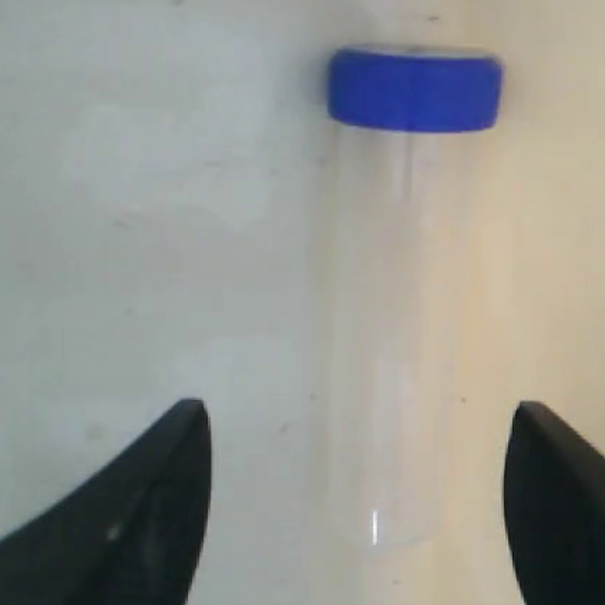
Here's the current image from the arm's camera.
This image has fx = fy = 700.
Report the distance the blue cap lies ahead of the fingertips along the gripper's heading. [centimetres] Reply in plain English. Still 2.8 cm.
Sideways move to line up with the blue cap, please. [centimetres] Reply in plain English. Close to 0.4 cm right.
